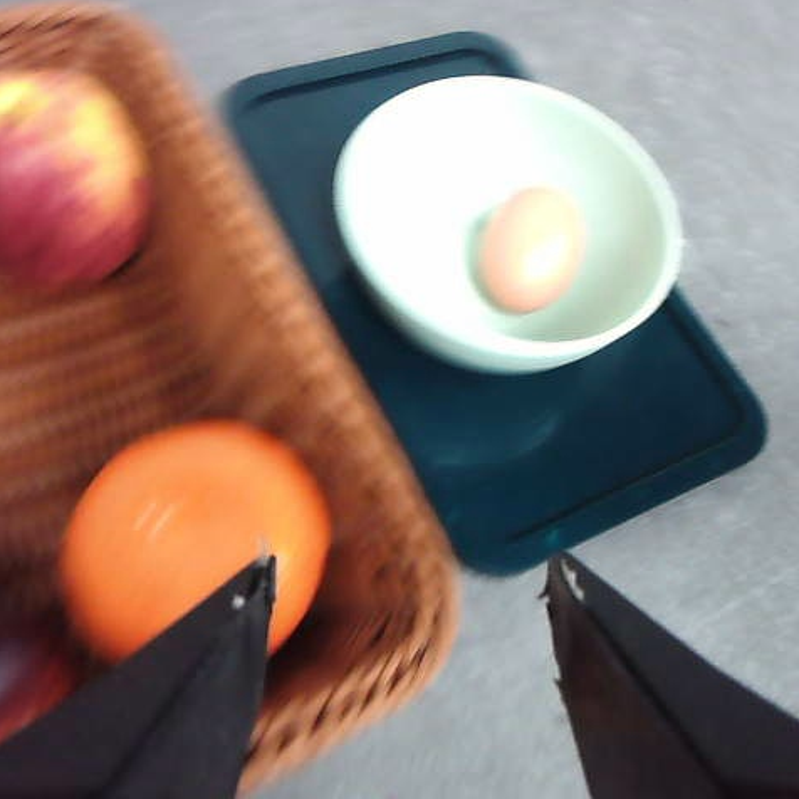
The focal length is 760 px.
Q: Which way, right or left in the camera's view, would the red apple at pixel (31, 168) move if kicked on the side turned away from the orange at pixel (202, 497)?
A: right
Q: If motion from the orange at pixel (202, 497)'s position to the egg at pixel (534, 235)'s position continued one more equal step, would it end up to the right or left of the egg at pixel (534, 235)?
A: right
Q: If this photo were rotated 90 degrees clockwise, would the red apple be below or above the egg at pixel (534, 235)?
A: above
